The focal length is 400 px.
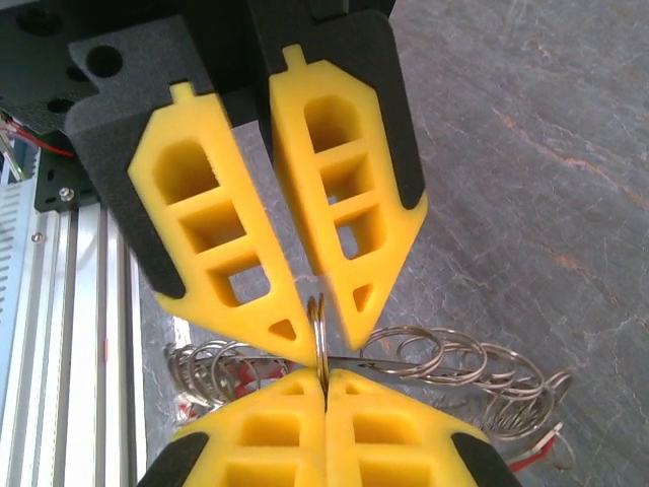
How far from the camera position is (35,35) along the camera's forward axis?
71 mm

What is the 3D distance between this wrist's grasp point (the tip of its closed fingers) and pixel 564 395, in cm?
26.2

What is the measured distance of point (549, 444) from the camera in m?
0.265

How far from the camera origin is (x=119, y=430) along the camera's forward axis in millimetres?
292

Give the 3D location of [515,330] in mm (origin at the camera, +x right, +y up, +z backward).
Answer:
(145, -70, -306)

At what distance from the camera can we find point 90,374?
31.4 centimetres

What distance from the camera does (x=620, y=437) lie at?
266mm

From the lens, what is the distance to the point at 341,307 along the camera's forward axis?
3.48 inches

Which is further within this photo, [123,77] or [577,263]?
[577,263]

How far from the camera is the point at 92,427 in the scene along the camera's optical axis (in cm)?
29.4

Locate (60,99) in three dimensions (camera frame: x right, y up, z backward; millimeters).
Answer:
(-60, 31, -87)

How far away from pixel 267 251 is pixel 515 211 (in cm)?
33.3

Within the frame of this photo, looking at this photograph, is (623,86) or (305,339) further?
(623,86)

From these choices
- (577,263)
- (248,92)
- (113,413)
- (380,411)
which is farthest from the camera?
(577,263)

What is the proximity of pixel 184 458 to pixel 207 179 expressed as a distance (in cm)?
5.5

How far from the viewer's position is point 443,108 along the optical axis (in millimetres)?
430

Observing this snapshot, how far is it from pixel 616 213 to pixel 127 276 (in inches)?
17.40

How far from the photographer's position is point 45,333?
1.091 ft

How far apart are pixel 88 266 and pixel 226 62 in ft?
1.106

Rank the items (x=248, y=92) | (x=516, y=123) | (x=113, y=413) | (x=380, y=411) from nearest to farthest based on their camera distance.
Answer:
(x=380, y=411) < (x=248, y=92) < (x=113, y=413) < (x=516, y=123)

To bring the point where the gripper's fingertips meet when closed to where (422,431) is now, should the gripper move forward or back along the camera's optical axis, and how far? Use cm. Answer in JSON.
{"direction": "back", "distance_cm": 2.9}

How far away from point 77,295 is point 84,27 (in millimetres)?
341

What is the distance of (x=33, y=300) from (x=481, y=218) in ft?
1.334

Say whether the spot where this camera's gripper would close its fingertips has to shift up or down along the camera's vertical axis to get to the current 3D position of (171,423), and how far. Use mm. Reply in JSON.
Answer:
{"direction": "down", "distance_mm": 100}

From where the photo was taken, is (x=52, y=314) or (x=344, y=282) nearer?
(x=344, y=282)

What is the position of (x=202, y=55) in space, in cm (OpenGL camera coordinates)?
(-2.9, 4.3, -9.2)

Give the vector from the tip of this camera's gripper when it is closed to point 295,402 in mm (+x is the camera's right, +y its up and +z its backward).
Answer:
(-7, 5, 20)
